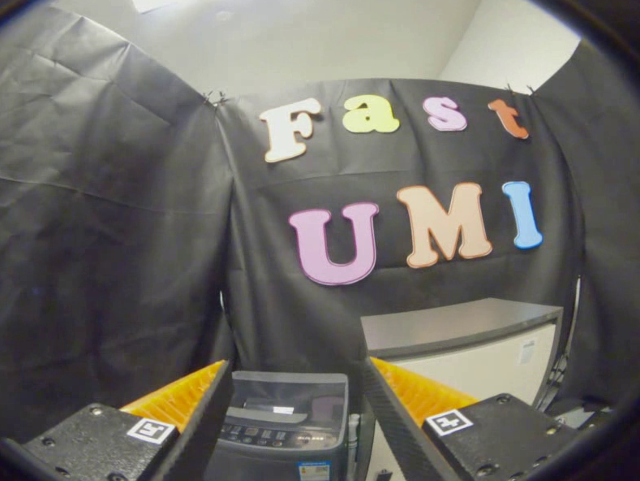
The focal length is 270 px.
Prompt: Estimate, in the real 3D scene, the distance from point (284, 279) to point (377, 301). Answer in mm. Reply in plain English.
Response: roughly 303 mm

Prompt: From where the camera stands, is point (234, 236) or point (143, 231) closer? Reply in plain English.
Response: Point (143, 231), by the look of it.

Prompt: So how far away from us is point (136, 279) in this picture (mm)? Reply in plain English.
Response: Around 509 mm.

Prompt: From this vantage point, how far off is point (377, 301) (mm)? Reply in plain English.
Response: Point (377, 301) sits about 782 mm away.

